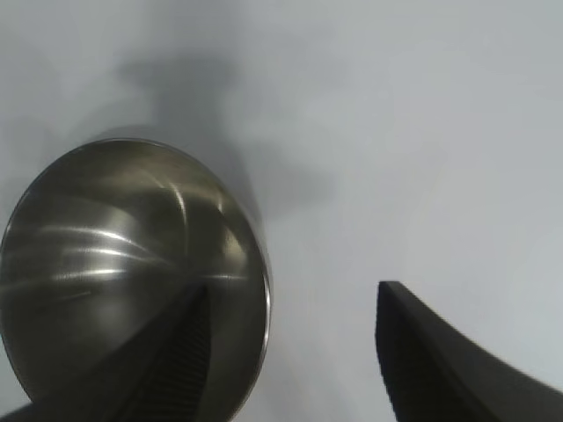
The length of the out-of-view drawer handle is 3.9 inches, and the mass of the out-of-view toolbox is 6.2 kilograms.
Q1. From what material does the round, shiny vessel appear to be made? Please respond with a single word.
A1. Metal

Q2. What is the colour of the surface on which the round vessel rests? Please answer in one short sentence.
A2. The surface is a pale greyish white.

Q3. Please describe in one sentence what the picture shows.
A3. The picture shows a shiny, dark round bowl on a pale surface, with two dark gripper fingers extending into view from the bottom edge.

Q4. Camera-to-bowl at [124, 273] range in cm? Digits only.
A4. 37.4

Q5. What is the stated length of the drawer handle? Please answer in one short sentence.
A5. The stated length of the drawer handle is 3.9 inches.

